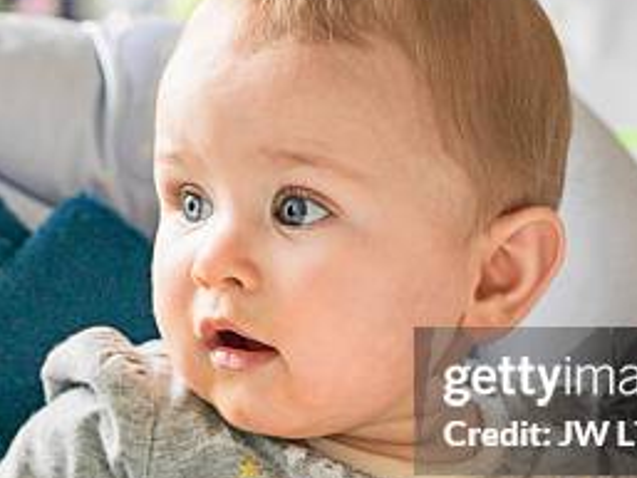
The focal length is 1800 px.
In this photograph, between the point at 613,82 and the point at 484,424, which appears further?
the point at 613,82

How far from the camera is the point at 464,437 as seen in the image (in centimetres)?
81

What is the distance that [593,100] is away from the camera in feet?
6.84

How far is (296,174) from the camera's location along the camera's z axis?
0.72m

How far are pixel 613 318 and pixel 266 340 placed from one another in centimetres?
30

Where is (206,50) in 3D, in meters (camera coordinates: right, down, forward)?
(-0.05, -0.08, 0.75)

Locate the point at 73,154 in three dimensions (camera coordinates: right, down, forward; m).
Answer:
(-0.14, -0.05, 1.06)

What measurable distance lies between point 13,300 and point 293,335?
310 mm

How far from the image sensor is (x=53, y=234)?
102cm

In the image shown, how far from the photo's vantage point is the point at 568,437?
791mm

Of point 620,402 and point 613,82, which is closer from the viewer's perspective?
point 620,402

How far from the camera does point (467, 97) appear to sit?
74cm

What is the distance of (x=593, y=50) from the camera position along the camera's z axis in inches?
81.2

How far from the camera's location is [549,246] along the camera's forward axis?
79cm

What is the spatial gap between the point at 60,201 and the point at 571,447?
0.39m

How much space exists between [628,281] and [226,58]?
331 millimetres

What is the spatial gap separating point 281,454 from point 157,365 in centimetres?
7

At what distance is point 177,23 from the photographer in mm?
1111

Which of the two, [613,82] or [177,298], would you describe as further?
[613,82]

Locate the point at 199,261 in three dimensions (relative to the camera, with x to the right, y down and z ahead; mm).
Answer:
(-47, 9, 713)
